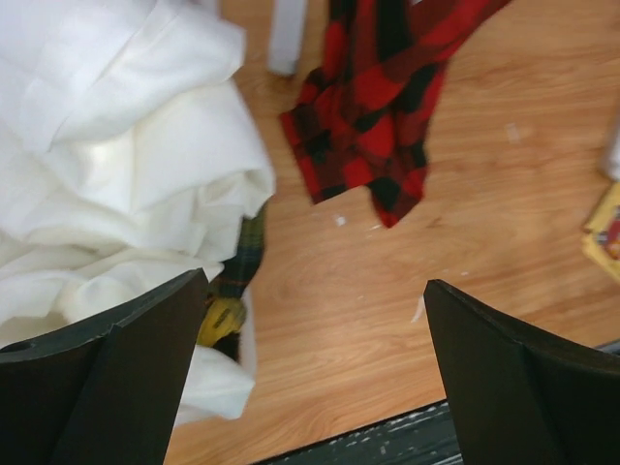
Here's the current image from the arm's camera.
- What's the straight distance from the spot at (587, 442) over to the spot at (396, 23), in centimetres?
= 22.0
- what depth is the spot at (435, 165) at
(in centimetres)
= 44.0
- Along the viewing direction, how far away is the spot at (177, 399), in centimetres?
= 12.1
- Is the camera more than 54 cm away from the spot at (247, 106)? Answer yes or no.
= No.
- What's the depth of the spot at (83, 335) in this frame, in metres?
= 0.081
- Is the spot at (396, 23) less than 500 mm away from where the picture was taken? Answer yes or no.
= Yes.
